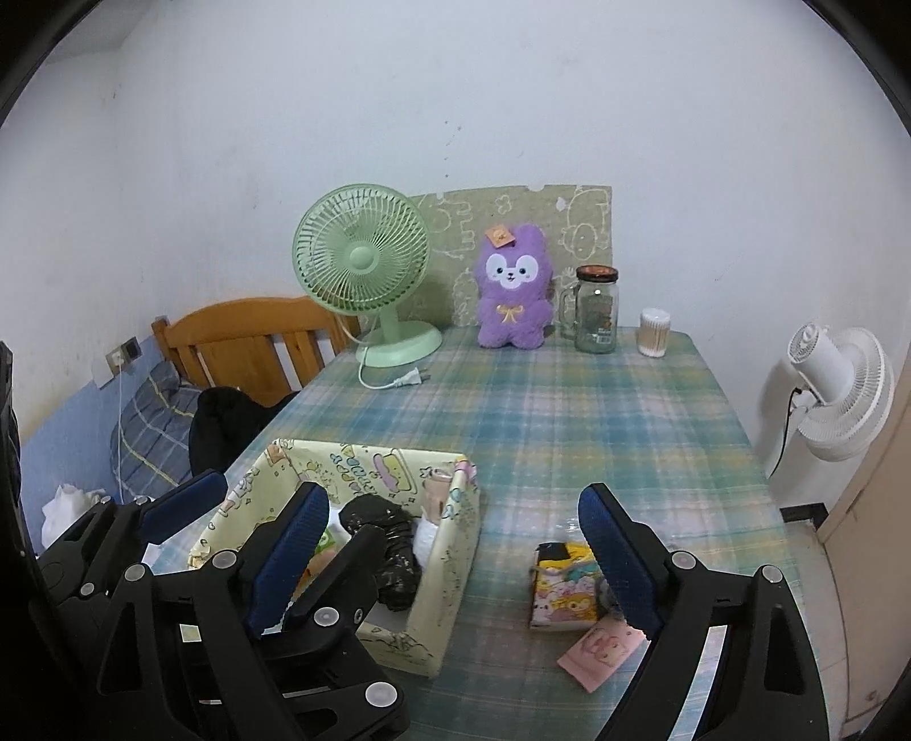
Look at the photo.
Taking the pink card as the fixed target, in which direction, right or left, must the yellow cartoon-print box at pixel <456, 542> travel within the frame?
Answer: right
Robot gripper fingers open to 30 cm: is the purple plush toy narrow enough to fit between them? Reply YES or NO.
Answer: YES
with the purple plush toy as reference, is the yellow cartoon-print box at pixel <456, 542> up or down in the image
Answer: down
